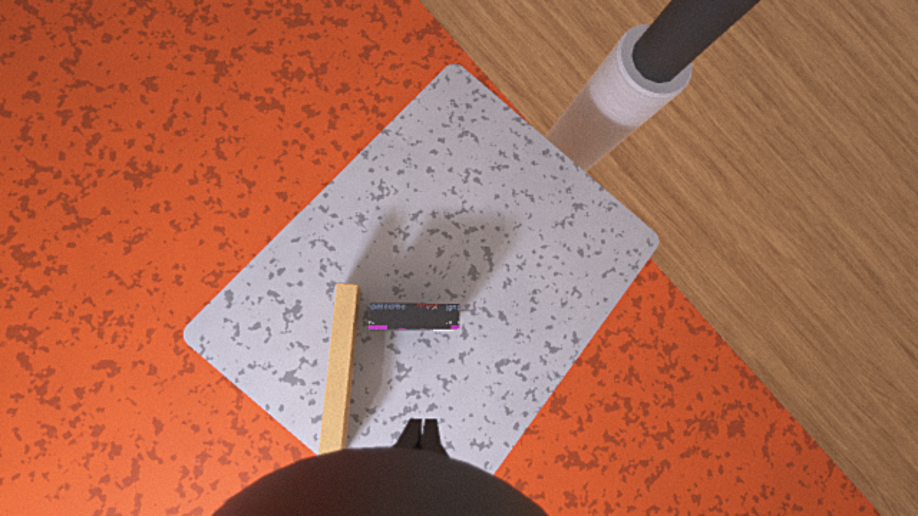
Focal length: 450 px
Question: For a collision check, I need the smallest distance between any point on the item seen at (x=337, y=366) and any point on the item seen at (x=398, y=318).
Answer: 1.1 cm

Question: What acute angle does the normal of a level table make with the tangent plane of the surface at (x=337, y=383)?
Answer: 90°

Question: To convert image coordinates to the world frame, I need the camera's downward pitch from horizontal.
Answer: 76°

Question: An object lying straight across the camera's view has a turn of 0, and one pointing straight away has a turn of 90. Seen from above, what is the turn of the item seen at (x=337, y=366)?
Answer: 87°

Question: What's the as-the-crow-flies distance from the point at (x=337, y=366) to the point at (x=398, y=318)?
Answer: 6.1 cm

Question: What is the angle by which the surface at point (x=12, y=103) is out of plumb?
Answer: 90°

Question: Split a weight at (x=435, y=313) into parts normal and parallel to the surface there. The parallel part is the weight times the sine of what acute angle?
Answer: 0°

